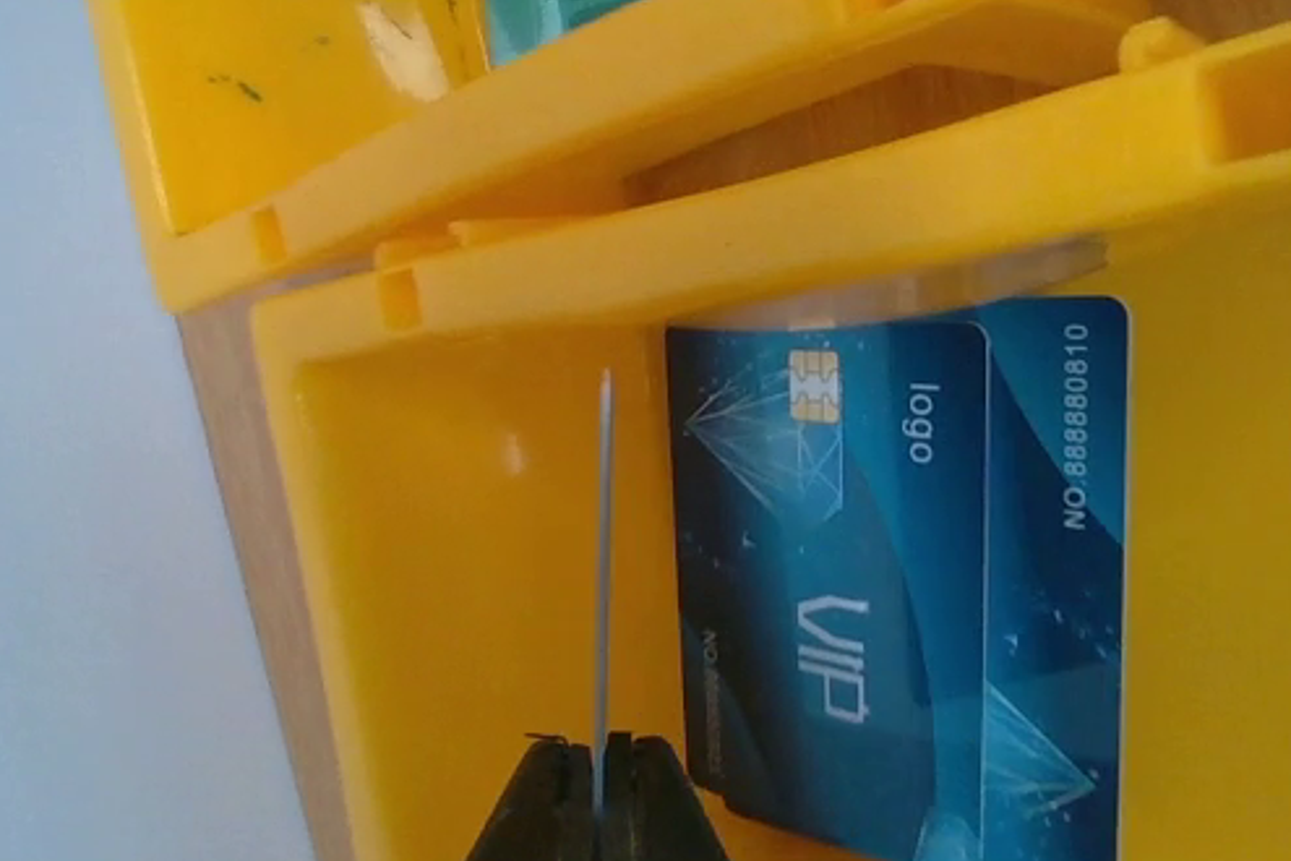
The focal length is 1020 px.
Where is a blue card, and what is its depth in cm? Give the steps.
Location: (1054, 348)
Edge pixels: (989, 598), (1122, 598)
Apparent span = 1122 - 989 = 133 px
Physical span ≈ 1.7 cm
Depth = focal length * physical span / apparent span = 1020 * 1.7 / 133 = 13.0 cm
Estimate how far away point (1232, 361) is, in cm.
13.2
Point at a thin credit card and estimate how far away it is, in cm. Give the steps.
Location: (828, 452)
Edge pixels: (826, 333), (849, 847)
Apparent span = sqrt((849 - 826)^2 + (847 - 333)^2) = 515 px
Physical span ≈ 8.4 cm
Depth = focal length * physical span / apparent span = 1020 * 8.4 / 515 = 16.6 cm
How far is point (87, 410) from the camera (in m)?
0.289
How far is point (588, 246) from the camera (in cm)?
10.6
